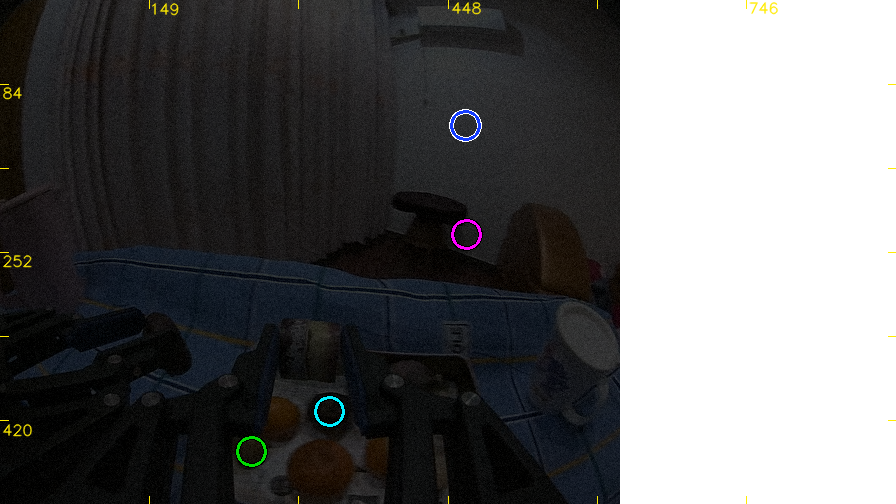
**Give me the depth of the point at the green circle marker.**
14.3cm

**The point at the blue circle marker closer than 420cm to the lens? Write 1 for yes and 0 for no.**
1

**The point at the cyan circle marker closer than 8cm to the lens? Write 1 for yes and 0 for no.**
0

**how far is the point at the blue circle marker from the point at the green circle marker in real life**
242.2cm

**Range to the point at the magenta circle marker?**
202.7cm

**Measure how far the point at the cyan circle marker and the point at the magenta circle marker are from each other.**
233.2cm

